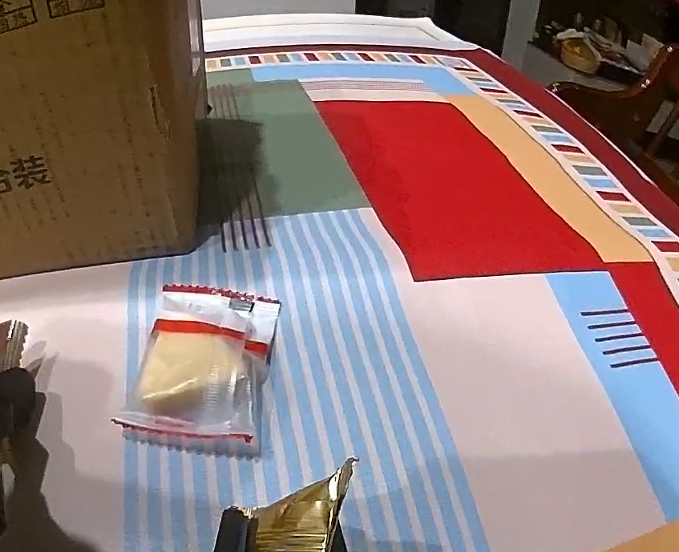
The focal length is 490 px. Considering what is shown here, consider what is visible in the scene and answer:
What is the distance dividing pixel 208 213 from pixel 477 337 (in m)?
0.128

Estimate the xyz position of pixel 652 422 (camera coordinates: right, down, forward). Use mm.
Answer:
(120, 46, 154)

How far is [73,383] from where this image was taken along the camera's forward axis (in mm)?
146

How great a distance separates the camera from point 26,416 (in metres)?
0.131

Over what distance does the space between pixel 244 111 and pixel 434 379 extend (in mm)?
228

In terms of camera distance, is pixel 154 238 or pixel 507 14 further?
pixel 507 14

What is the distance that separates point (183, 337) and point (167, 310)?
0.019 meters

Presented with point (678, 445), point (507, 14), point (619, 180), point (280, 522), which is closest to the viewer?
point (280, 522)

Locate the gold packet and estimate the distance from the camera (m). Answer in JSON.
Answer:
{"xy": [299, 541], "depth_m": 0.093}

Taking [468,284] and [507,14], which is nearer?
[468,284]

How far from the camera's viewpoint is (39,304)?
0.173 meters

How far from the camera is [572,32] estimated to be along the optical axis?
1.877 m

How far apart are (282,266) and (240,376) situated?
2.33 inches

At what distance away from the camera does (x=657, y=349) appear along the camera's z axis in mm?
182

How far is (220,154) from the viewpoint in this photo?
0.265 m

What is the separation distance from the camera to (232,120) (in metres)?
0.300

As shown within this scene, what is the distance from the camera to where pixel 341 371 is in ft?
0.521

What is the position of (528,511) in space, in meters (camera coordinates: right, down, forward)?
(0.058, 0.065, 0.126)
